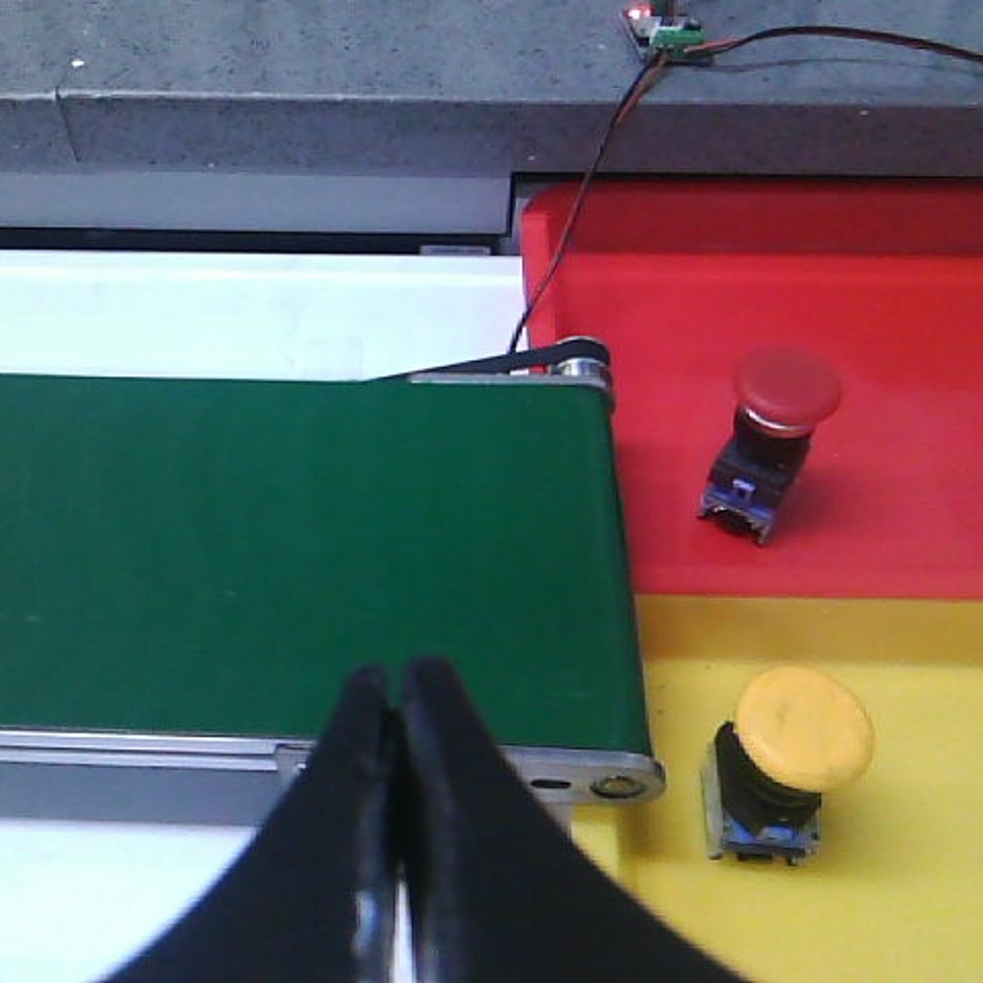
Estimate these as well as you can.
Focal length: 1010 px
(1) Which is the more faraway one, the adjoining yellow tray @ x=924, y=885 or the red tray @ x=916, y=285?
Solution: That's the red tray.
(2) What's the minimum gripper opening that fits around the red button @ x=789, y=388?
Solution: Probably around 3.6 cm.
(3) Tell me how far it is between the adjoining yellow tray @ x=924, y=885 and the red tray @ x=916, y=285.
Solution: They're about 31.2 cm apart.
